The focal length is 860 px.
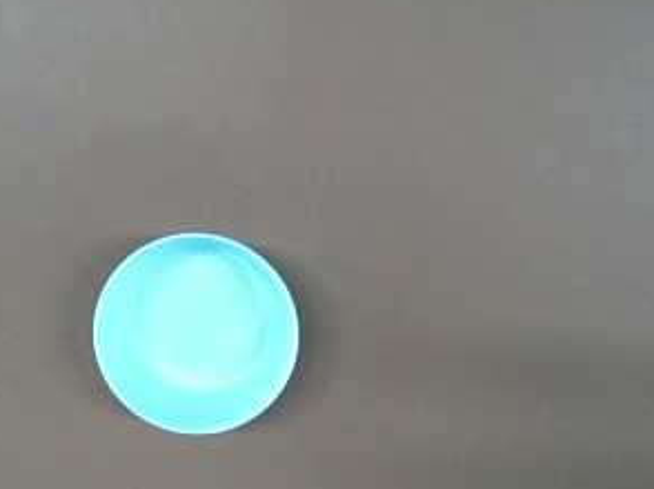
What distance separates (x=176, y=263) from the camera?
1.732 ft

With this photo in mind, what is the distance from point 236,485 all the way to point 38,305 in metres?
0.173

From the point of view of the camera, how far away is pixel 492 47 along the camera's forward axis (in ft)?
1.749

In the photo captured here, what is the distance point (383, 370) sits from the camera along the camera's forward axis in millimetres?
550

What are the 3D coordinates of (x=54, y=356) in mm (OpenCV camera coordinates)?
(-175, 72, 537)

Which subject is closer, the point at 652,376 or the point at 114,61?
the point at 114,61

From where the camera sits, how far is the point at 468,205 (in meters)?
0.543

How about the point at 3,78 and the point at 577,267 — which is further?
the point at 577,267

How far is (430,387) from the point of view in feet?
1.816

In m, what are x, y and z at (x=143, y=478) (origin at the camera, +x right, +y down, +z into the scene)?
(-0.119, 0.153, 0.549)

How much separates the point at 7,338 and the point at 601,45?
41.0 centimetres

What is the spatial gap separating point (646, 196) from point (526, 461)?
0.596ft

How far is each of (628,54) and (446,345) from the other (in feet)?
0.681

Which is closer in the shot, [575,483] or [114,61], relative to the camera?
[114,61]

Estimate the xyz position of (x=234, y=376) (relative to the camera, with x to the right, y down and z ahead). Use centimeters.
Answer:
(-5.8, 8.3, 53.5)

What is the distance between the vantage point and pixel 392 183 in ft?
1.767

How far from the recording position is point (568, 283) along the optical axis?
0.552m

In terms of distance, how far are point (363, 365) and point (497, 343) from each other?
0.085 metres

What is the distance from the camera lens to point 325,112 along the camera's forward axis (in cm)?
53.1

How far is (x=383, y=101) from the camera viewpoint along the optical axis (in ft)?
1.748

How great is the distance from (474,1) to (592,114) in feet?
0.326
